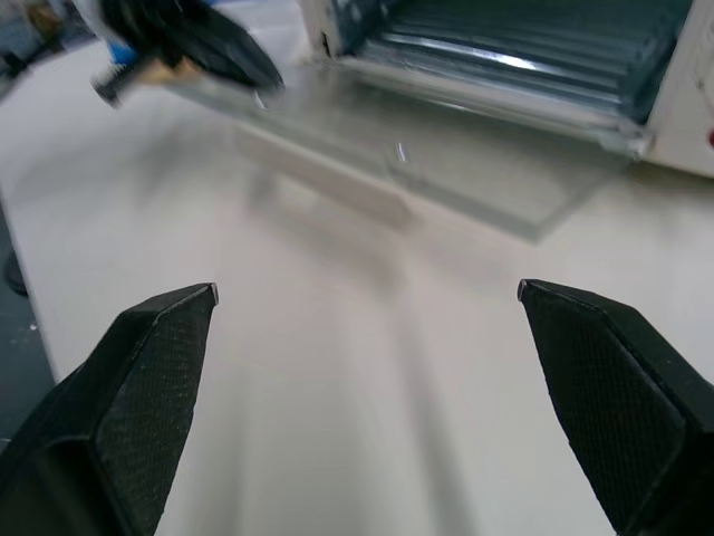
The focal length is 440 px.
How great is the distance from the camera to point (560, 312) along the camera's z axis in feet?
0.28

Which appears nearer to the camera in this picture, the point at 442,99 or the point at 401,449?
the point at 401,449

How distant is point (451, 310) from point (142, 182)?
27.5cm

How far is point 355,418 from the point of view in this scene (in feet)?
0.61

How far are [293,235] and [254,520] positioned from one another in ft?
0.52

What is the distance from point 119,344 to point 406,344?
15.1 cm

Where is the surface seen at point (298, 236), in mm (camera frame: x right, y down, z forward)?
(-32, -19, 271)

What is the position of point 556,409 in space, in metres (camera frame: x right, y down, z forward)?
(0.041, 0.028, 0.086)

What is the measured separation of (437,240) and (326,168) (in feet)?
0.35

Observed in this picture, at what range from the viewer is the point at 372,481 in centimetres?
16.6

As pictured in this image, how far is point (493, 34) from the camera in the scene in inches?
12.65

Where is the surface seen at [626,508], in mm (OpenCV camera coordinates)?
(42, 36, 65)

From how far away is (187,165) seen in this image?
0.35 m

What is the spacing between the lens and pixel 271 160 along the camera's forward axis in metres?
0.33

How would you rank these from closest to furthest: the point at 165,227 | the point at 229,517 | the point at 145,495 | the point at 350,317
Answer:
the point at 145,495, the point at 229,517, the point at 350,317, the point at 165,227

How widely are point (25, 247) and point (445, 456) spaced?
1.086ft

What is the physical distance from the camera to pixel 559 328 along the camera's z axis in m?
0.09

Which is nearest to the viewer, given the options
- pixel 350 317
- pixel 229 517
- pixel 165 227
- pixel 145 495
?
pixel 145 495

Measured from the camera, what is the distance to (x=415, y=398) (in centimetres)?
18.5

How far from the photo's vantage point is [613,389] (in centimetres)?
6.8

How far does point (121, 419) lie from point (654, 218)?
0.25 metres

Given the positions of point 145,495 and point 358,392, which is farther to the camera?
point 358,392

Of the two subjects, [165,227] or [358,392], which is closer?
[358,392]
